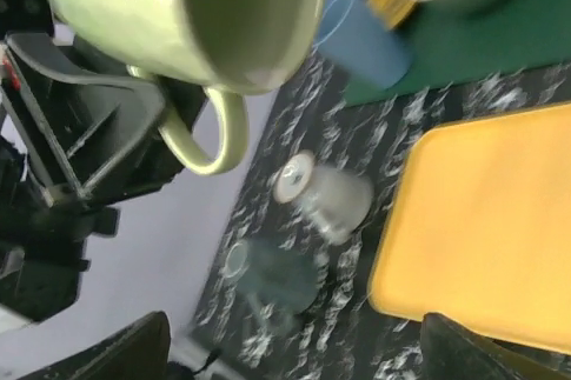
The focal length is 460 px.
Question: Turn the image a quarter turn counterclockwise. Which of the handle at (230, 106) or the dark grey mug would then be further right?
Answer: the dark grey mug

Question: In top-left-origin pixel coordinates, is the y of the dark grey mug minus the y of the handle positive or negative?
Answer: positive

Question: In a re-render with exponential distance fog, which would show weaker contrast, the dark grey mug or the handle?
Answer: the dark grey mug

